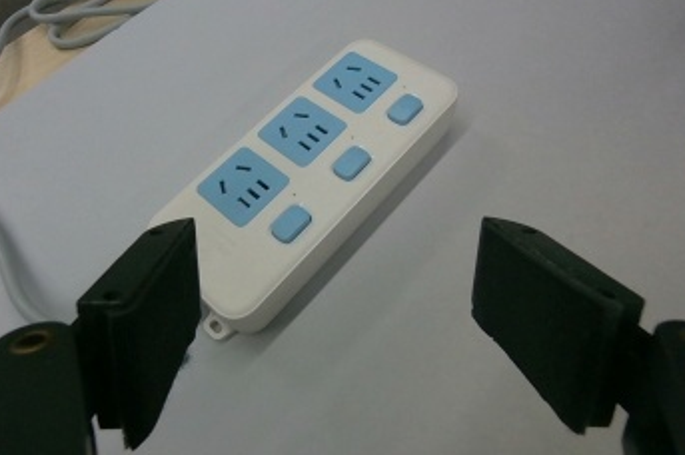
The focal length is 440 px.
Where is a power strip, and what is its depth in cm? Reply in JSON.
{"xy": [292, 188], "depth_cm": 20.7}
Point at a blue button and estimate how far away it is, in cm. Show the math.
Pixel: (292, 220)
Endpoints: (276, 237), (304, 209)
Size in the image = sqrt((304 - 276)**2 + (237 - 209)**2) = 40 px
Actual size ~ 1.8 cm
Distance from the camera = focal length * actual size / size in the image = 440 * 1.8 / 40 = 19.8 cm
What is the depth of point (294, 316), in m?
0.21
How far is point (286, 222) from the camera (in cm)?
19.6
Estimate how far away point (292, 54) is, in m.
0.30
